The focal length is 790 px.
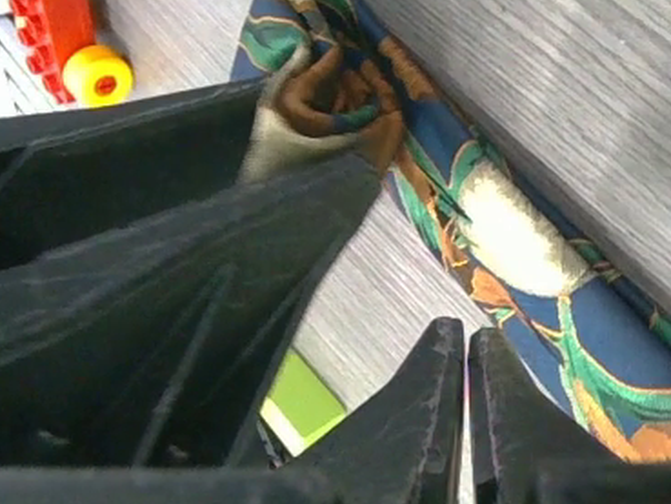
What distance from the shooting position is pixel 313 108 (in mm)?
184

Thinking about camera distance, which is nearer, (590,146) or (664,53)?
(664,53)

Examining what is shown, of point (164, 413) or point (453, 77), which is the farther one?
point (453, 77)

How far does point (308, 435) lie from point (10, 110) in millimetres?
393

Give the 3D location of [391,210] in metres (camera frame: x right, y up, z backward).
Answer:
(0.018, 0.013, -0.247)

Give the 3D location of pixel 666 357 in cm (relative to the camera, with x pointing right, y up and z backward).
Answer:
(7.3, -2.3, -16.4)

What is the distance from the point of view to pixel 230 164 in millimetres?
195

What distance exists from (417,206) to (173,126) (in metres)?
0.07

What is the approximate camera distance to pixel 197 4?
29.2 cm

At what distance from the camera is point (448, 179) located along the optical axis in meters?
0.20

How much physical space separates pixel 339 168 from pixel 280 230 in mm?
18

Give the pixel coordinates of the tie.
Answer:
(539, 288)

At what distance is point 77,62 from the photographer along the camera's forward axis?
36.9 centimetres

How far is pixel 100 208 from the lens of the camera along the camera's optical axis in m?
0.18

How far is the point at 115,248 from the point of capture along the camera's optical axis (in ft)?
0.48

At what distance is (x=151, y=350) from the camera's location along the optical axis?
157 mm

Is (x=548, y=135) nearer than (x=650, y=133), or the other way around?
(x=650, y=133)

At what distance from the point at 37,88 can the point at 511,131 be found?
17.12 inches
